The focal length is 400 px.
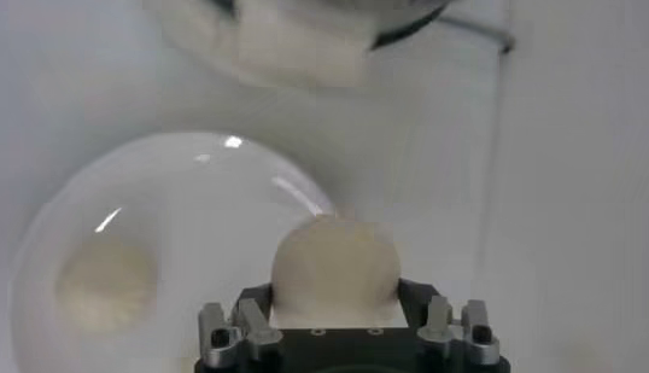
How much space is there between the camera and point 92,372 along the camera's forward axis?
351 millimetres

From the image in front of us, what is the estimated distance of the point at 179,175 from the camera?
0.376 m

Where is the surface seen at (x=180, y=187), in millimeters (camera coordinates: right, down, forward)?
(-138, 1, 378)

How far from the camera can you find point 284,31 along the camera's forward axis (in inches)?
8.79

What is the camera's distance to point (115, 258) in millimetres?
360

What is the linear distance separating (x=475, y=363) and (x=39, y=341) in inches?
14.24

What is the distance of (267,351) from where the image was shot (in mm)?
147

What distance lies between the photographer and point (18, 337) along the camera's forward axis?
324mm

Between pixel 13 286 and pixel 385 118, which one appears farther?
pixel 385 118

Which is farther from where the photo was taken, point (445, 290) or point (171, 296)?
point (445, 290)

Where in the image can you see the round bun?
(334, 263)

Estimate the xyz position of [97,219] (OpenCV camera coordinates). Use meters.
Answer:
(-0.204, 0.029, 0.351)

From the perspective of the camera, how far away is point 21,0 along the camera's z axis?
0.346 m

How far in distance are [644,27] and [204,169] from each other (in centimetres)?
50.3

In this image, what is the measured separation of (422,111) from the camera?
19.22 inches

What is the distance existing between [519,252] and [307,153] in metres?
0.276

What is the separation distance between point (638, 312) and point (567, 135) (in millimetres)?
198
